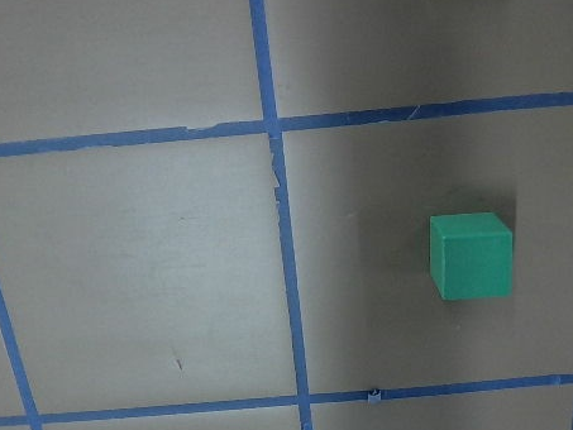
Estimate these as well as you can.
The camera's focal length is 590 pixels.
[INFO] range to pixel (80, 27): 42.2 centimeters
[INFO] range to pixel (38, 185): 45.8 centimeters
[INFO] range to pixel (219, 329): 48.9 centimeters
[INFO] range to pixel (10, 359): 50.6 centimeters
[INFO] range to pixel (466, 46): 41.3 centimeters
[INFO] range to pixel (6, 100): 44.0 centimeters
[INFO] sensor-to-pixel (473, 17) distance: 40.7 centimeters
